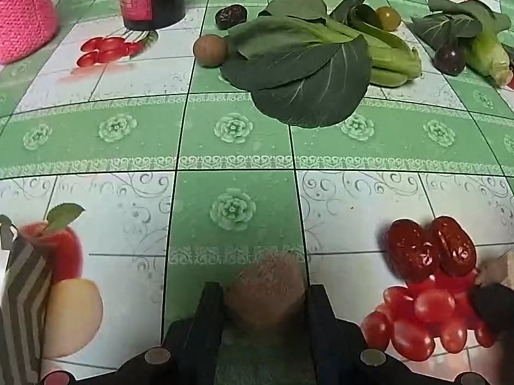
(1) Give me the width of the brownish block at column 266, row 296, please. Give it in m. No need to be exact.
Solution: Approx. 0.03 m
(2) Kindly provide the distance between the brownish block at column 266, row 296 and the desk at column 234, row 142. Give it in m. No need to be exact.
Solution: Approx. 0.09 m
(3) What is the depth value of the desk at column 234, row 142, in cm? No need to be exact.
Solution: Approx. 17 cm
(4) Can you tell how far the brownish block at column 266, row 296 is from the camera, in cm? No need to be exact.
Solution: Approx. 11 cm
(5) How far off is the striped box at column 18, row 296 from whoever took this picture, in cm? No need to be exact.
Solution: Approx. 10 cm
